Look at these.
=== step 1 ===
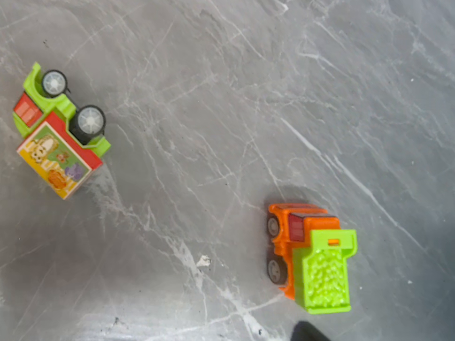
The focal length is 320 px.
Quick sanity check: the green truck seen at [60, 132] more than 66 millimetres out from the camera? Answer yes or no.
Yes.
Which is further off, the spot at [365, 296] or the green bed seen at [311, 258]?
The spot at [365, 296].
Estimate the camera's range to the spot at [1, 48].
About 133 millimetres.
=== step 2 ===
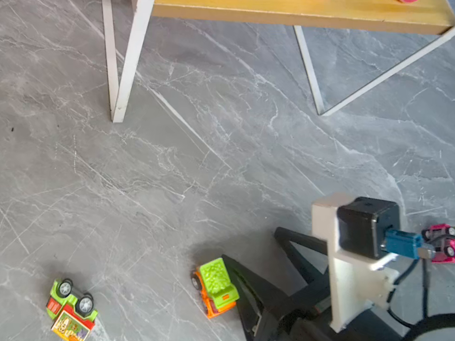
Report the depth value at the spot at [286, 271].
About 383 millimetres.
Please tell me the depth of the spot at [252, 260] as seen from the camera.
About 368 millimetres.
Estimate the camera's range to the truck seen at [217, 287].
About 318 millimetres.
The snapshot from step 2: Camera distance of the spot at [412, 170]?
About 517 millimetres.
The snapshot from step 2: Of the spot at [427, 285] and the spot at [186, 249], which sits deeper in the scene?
The spot at [427, 285].
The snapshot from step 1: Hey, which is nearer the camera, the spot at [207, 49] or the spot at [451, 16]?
The spot at [207, 49].
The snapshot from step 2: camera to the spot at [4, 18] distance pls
About 313 millimetres.
